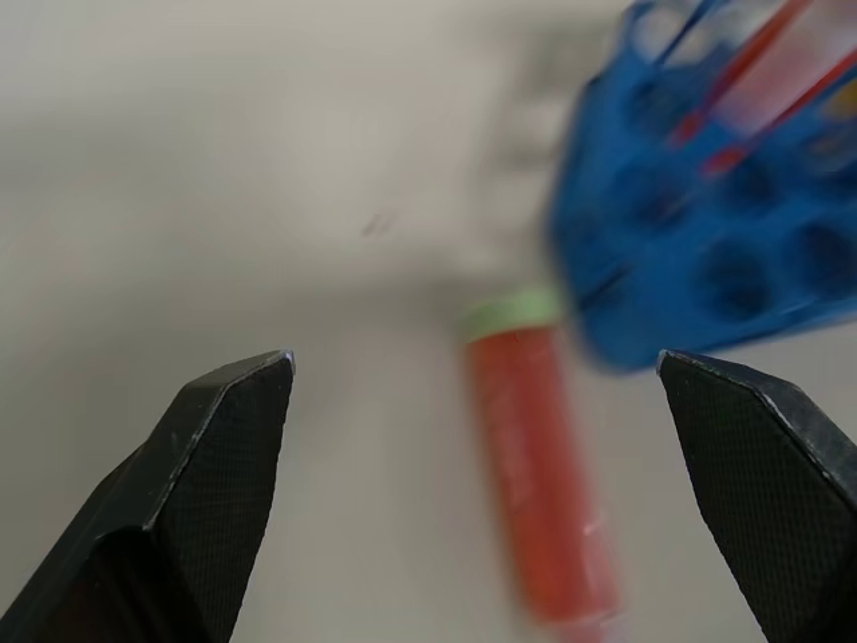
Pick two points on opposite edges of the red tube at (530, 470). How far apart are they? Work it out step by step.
Actual span ≈ 2.9 cm
Endpoints: (491, 479), (581, 460)
Apparent span = √((581 - 491)² + (479 - 460)²) = 92 px
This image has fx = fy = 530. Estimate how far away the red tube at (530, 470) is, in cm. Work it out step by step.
Distance = focal length × actual span / apparent span = 530 × 2.9 / 92 = 16.7 cm
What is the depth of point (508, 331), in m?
0.172
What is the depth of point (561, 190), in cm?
20.1
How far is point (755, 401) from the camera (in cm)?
7.2
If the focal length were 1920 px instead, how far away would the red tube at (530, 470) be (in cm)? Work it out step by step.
Distance = focal length × actual span / apparent span = 1920 × 2.9 / 92 = 60.5 cm
